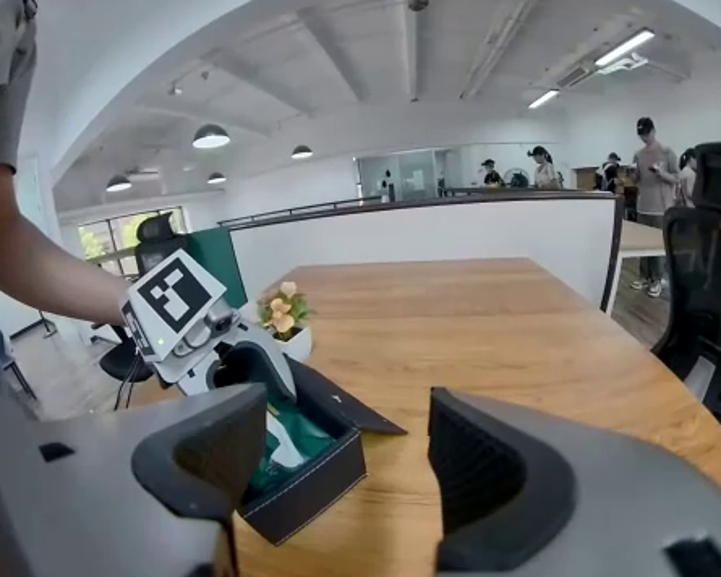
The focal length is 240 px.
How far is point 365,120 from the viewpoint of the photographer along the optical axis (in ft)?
17.853

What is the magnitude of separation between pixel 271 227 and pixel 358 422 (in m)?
1.070

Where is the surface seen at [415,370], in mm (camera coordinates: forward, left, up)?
(421, -97, -145)

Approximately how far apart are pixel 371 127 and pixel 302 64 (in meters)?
2.543

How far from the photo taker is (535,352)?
1.323ft

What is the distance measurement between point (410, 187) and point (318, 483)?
675.3 centimetres

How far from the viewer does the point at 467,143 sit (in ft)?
17.459

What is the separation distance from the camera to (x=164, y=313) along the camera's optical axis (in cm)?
18.0

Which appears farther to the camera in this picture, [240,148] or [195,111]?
[240,148]

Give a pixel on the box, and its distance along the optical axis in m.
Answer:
(311,483), 0.188 m

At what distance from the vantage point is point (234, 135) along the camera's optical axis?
534.1 cm

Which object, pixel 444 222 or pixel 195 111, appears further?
pixel 195 111

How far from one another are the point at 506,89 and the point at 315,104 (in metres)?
4.811

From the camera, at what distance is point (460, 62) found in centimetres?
357.5

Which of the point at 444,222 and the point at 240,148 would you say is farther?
the point at 240,148

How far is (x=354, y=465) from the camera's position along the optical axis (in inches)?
8.93

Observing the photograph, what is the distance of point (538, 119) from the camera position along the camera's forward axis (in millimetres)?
4615

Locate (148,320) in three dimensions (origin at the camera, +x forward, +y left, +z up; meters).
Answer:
(0.169, 0.180, -0.030)
